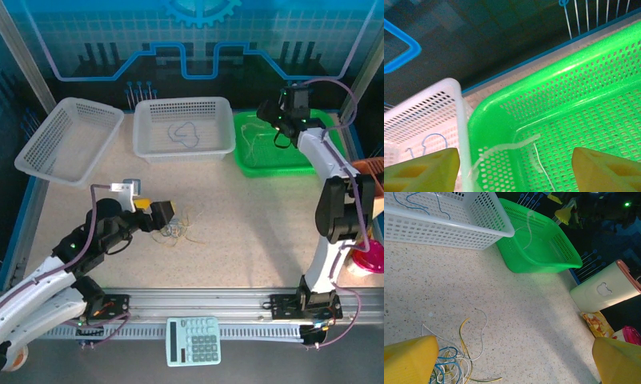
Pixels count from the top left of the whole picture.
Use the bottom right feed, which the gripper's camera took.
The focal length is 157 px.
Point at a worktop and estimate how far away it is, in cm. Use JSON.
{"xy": [516, 308], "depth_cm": 41.8}
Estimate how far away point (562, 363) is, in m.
0.408
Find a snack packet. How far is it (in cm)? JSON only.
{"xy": [595, 320], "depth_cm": 56.3}
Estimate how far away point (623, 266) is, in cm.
53.4
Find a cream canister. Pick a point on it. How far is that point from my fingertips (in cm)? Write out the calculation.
Where the fingertips would meet: at (514, 345), depth ≈ 9.3 cm
Cream canister: at (603, 292), depth ≈ 54.6 cm
Ahead = object depth - fingertip depth = 54.6 - 9.3 = 45.3 cm
Right of the fingertips ≈ 31.7 cm
Down from the fingertips ≈ -1.7 cm
Distance = √(ahead² + right² + down²) = √(45.3² + 31.7² + (-1.7)²) = 55.3 cm
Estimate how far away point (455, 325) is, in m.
0.298
